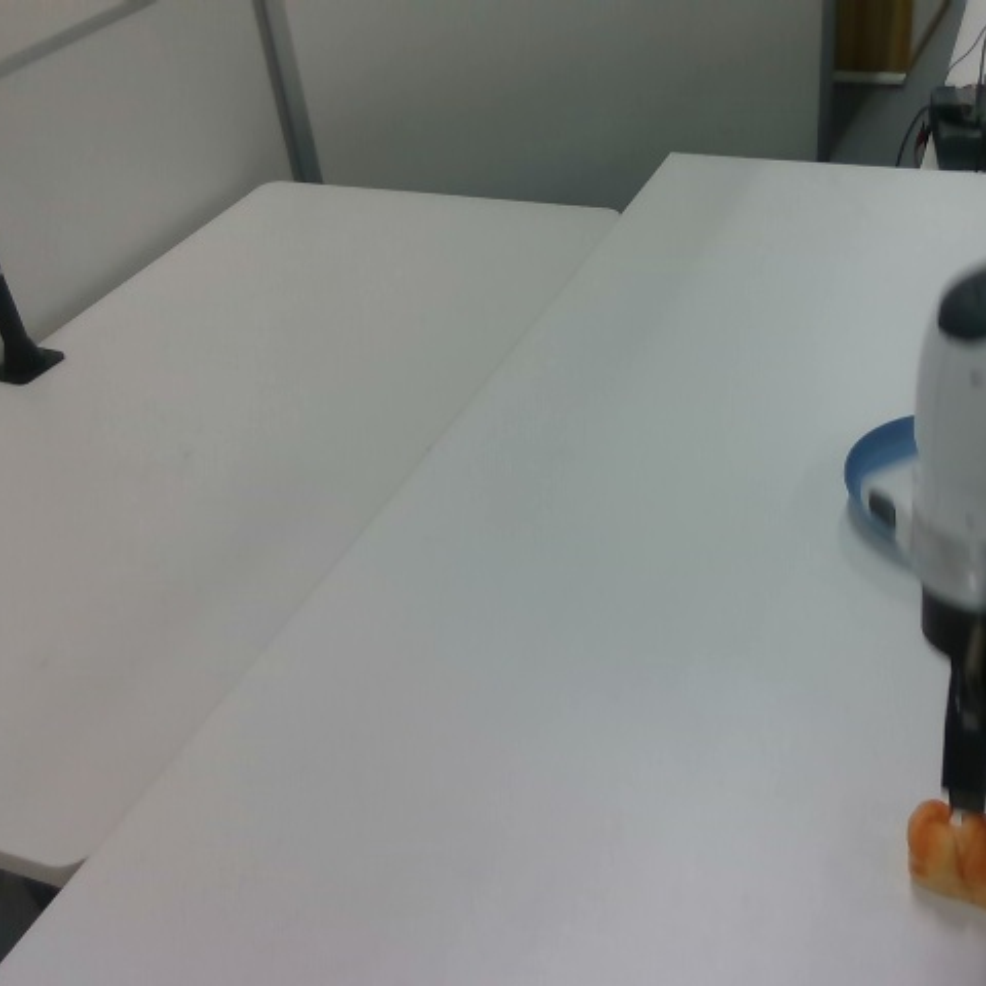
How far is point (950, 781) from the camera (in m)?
0.723
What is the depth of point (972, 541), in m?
0.654
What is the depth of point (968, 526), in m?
0.651
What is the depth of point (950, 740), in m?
0.709
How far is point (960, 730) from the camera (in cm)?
70.6
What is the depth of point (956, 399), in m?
0.614
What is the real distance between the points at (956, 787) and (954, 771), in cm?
2.0
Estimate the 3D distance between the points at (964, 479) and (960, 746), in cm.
16.9
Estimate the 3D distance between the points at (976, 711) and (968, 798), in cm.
5.2
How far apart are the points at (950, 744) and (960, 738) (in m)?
0.007
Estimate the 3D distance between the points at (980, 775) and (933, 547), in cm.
14.1
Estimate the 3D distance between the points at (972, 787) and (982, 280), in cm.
30.1
